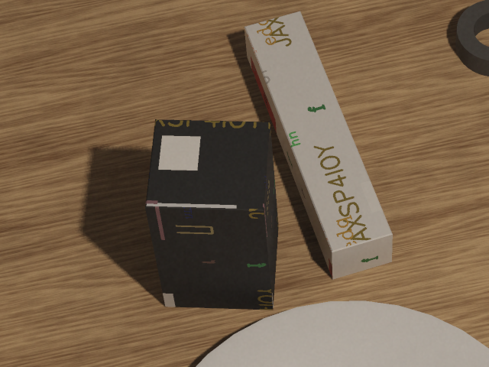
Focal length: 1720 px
**Question:** What's the depth to point (179, 154)?
**Answer:** Around 1.063 meters.

**Question:** The box at (318, 146): more than 2 meters from the lens or not?
**Answer:** nope

**Question:** depth from camera for point (226, 249)
**Answer:** It's roughly 1.081 meters from the lens.

**Question:** how far away is point (286, 42) from the camera in this shot
**Answer:** 1.217 meters.

**Question:** For this photo, is point (224, 240) or point (250, 78) closer to the camera?
**Answer:** Point (224, 240) is in front.

**Question:** How far does point (50, 261) lie from the point of view of this shot?
**Answer:** 1.176 meters from the camera.

**Question:** From the camera, how far is point (274, 322)?
**Answer:** Looks like 1.119 meters.

**Question:** What's the as-the-crow-flies distance from the box at (318, 146) to point (274, 322)?
**Answer:** Somewhere around 0.129 meters.

